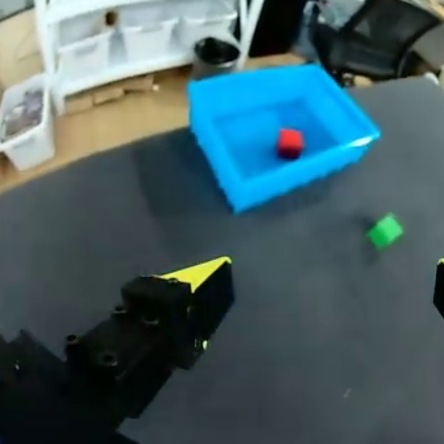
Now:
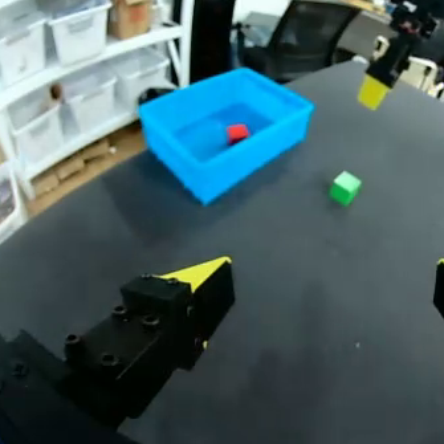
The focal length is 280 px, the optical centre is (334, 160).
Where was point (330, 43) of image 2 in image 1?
[403, 45]
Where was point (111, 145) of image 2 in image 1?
[156, 82]
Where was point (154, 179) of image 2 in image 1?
[188, 167]
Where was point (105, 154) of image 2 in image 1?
[147, 90]
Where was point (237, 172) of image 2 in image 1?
[280, 188]
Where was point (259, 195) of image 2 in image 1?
[295, 216]
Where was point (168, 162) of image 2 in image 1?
[208, 154]
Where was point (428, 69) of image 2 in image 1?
out of view
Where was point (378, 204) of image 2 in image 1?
[410, 256]
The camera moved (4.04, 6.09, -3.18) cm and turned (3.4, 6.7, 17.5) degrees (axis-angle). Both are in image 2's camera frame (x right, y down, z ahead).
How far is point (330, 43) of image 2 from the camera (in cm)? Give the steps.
In image 1: (403, 45)
Lens distortion: too large to triangulate
Estimated depth ≈ 146.4 cm
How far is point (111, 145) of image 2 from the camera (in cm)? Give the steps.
In image 1: (156, 82)
Lens distortion: too large to triangulate
Estimated depth ≈ 120.4 cm
